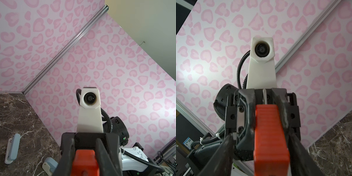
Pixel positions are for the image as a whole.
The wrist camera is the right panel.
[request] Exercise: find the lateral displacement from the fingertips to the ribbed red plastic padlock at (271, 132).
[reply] 0.9 cm right.
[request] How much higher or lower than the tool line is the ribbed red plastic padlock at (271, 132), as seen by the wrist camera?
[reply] 2.0 cm up.
